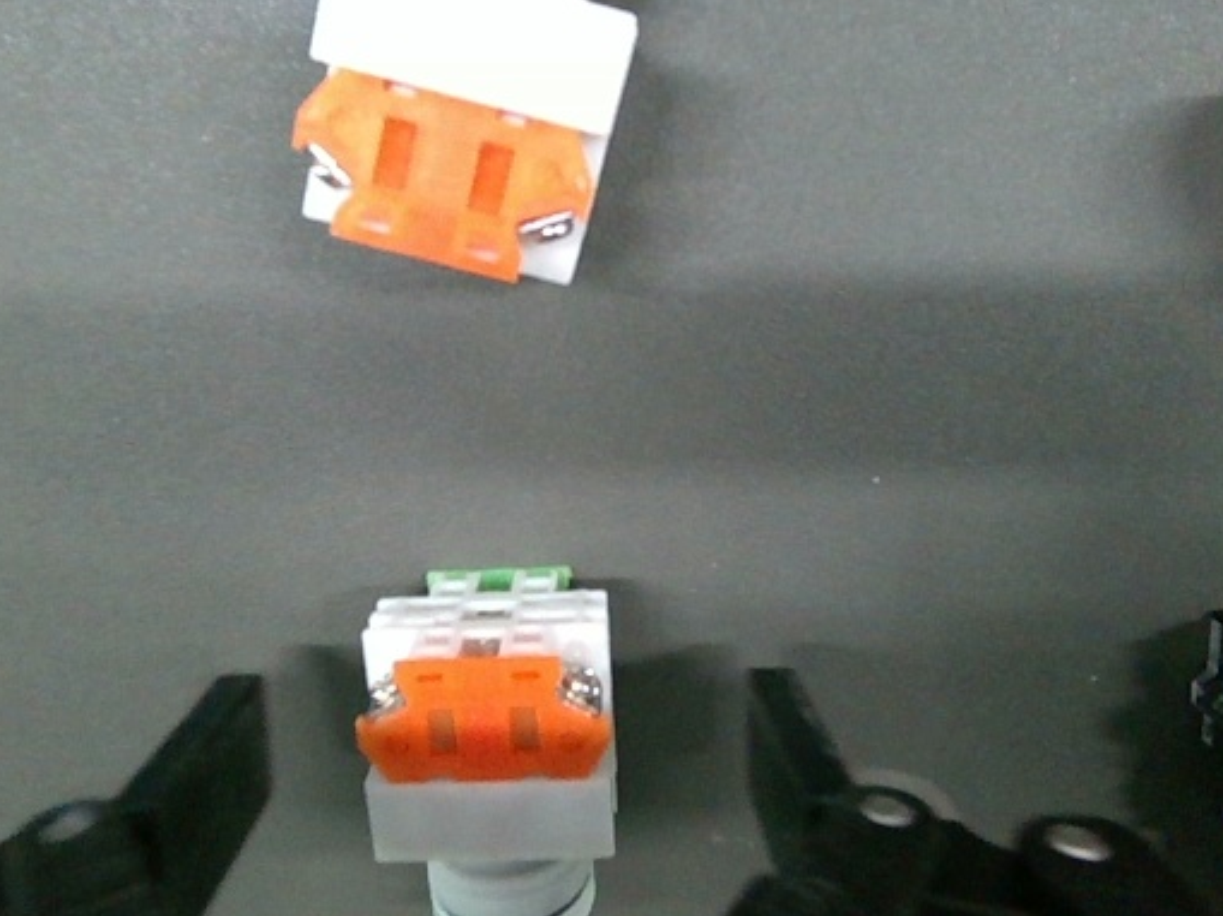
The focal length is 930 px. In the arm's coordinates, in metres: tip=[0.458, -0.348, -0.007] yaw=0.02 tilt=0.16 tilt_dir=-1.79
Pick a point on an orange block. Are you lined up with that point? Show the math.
Orange block: at (491, 753)
Where the gripper would land: (511, 742)
Offset right in the picture ≈ 0.000 m
Offset up in the picture ≈ 0.016 m
Picture right, in the arm's axes = (cos(yaw), sin(yaw)) = (cos(0.02), sin(0.02)) = (1.000, 0.020)
Picture up, in the arm's axes = (-sin(yaw), cos(yaw)) = (-0.020, 1.000)
Move = offset right × picture right + offset up × picture up = 0.000 × (1.000, 0.020) + 0.016 × (-0.020, 1.000) = (0.000, 0.016) m
New position = tip + move = (0.458, -0.348) + (0.000, 0.016) = (0.458, -0.332) m
Distance to move = √(0.000² + 0.016²) = 0.016 m
Lined up (within 0.02 m)? 0.016 < 0.02, so yes
